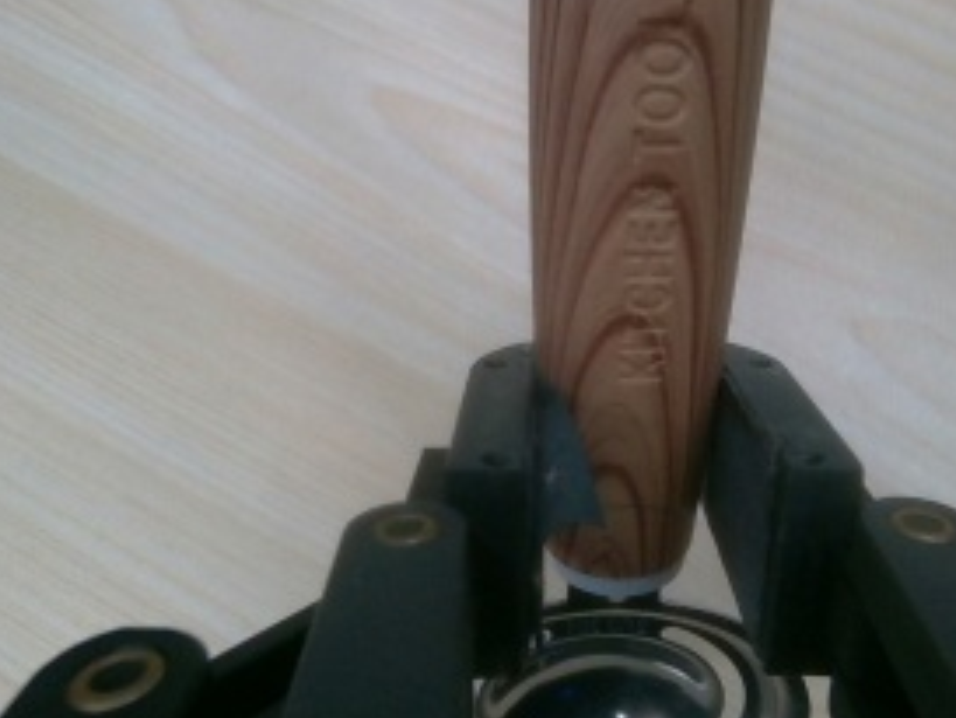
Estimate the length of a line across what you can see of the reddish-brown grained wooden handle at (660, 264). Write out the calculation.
Real size ≈ 2.3 cm
Edge pixels: (534, 264), (737, 264)
Size in the image = 737 - 534 = 203 px
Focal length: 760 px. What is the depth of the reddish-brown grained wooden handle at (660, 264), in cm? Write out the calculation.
Depth = focal length × real size / size in the image = 760 × 2.3 / 203 = 8.6 cm
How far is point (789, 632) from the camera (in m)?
0.079
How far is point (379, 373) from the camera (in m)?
0.202
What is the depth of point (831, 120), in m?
0.207
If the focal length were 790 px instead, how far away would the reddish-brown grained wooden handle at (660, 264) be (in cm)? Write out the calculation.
Depth = focal length × real size / size in the image = 790 × 2.3 / 203 = 9.0 cm
